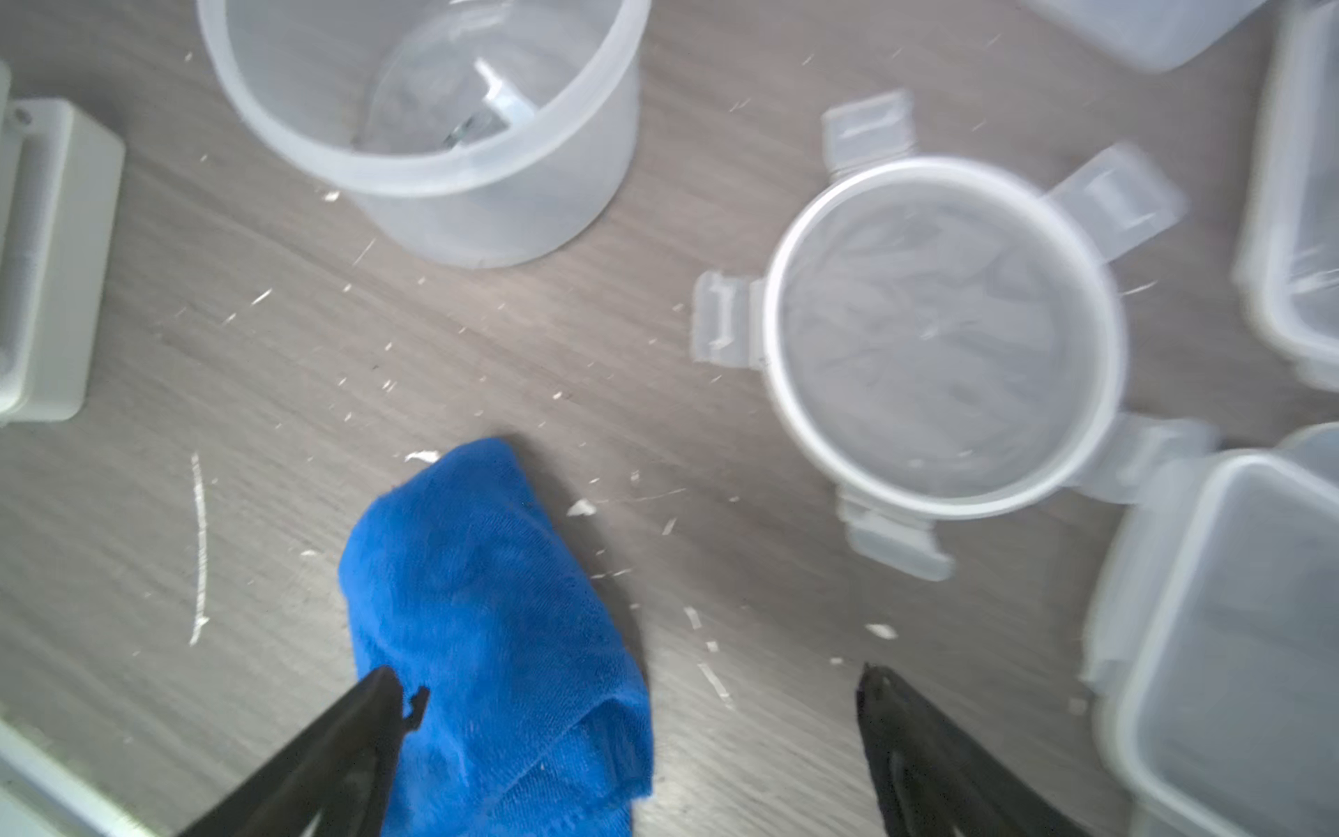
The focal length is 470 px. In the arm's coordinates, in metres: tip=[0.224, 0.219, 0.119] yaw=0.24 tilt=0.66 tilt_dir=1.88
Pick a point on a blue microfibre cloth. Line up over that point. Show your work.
Blue microfibre cloth: at (476, 608)
Going straight down, the gripper lands at: (667, 601)
Offset right in the image ≈ -0.065 m
Offset up in the image ≈ 0.005 m
Image right, in the arm's axes = (cos(yaw), sin(yaw)) = (cos(0.24), sin(0.24)) = (0.971, 0.238)
Image up, in the arm's axes = (-sin(yaw), cos(yaw)) = (-0.238, 0.971)
Move = offset right · image right + offset up · image up = -0.065 · (0.971, 0.238) + 0.005 · (-0.238, 0.971) = (-0.064, -0.011) m
New position = tip + move = (0.224, 0.219) + (-0.064, -0.011) = (0.160, 0.208) m
Length of the move = √((-0.064)² + (-0.011)²) = 0.065 m
Lined up to begin with (within 0.02 m)? 0.065 ≥ 0.02, so no
